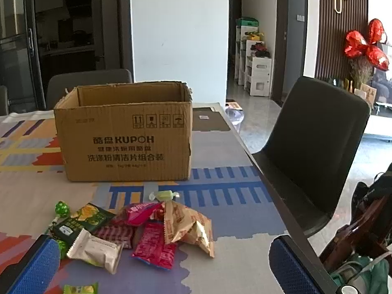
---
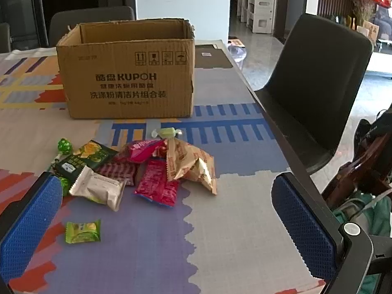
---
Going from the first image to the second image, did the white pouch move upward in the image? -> Yes
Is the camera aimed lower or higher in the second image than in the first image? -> Lower
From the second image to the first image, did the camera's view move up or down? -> Up
